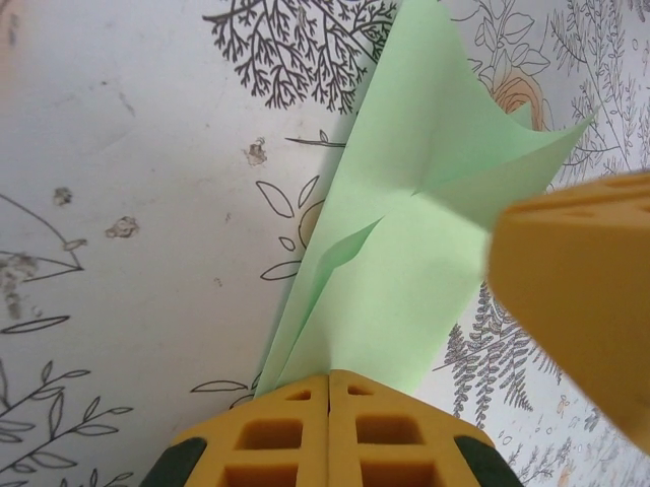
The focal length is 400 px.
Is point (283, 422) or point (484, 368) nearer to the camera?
point (283, 422)

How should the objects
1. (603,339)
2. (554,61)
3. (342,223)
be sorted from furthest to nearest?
(554,61) → (342,223) → (603,339)

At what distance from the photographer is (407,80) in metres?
0.090

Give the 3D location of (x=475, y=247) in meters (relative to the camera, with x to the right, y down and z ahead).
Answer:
(0.047, 0.001, 0.121)

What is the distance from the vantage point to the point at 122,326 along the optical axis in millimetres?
64

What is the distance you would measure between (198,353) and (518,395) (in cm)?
15.2

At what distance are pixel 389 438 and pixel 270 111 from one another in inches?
2.50

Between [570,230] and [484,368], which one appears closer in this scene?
[570,230]

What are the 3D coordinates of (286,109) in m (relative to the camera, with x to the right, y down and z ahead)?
(-0.006, -0.025, 0.075)

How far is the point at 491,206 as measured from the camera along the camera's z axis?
0.394 feet

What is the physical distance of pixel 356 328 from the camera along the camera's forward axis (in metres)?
0.098

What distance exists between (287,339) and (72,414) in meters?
0.040

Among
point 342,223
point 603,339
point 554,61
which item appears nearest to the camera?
point 603,339

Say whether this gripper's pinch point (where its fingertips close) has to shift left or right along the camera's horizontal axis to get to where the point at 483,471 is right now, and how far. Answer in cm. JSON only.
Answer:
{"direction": "right", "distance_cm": 2.0}

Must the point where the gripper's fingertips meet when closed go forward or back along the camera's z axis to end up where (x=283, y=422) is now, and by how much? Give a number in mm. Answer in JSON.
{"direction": "back", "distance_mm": 23}

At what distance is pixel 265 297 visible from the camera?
0.080 metres

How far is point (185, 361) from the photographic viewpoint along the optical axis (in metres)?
0.072

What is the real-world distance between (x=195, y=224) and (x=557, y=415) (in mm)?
226

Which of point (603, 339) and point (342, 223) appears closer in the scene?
point (603, 339)

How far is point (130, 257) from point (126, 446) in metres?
0.034

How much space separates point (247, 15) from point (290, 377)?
72 mm

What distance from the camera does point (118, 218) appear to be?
2.38 inches

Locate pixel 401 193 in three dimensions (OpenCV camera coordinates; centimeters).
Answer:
(2.0, -1.2, 9.7)

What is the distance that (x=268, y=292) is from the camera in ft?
0.264

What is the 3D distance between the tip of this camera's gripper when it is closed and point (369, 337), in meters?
0.017

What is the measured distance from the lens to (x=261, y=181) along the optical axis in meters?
0.074

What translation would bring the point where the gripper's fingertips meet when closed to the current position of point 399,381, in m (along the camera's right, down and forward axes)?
(0.021, 0.005, 0.020)
